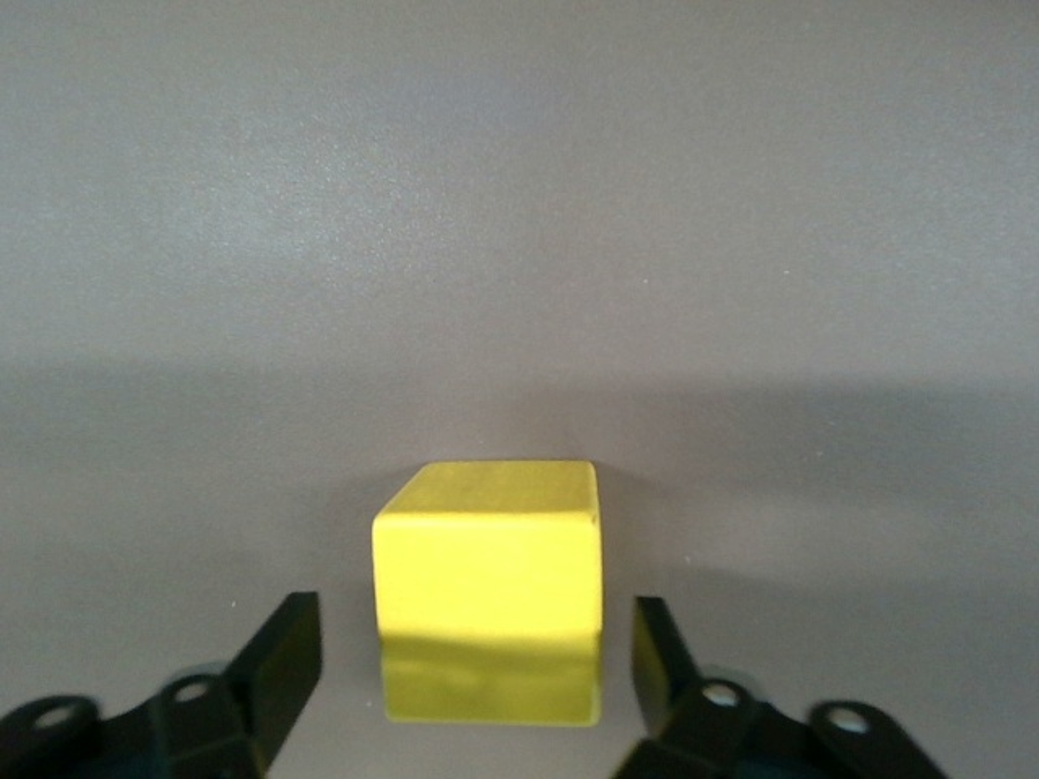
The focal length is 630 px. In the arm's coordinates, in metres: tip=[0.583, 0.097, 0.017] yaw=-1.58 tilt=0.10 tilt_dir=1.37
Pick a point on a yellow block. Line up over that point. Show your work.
Yellow block: at (489, 588)
Spot straight below the gripper: (482, 620)
Offset right in the image ≈ 0.006 m
Offset up in the image ≈ 0.020 m
Image right, in the arm's axes = (cos(yaw), sin(yaw)) = (cos(-1.58), sin(-1.58)) = (-0.009, -1.000)
Image up, in the arm's axes = (-sin(yaw), cos(yaw)) = (1.000, -0.009)
Move = offset right × image right + offset up × image up = 0.006 × (-0.009, -1.000) + 0.020 × (1.000, -0.009) = (0.020, -0.006) m
Target = tip + move = (0.583, 0.097) + (0.020, -0.006) = (0.603, 0.091) m
Length of the move = √(0.020² + (-0.006)²) = 0.021 m
Lined up to begin with (within 0.02 m)? 0.021 ≥ 0.02, so no
